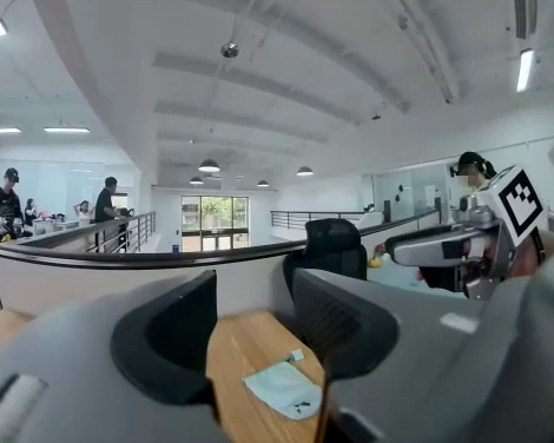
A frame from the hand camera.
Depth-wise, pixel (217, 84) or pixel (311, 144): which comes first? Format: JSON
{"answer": "pixel (217, 84)"}
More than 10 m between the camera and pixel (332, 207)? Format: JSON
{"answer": false}
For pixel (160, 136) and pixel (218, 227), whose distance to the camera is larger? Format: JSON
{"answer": "pixel (218, 227)"}
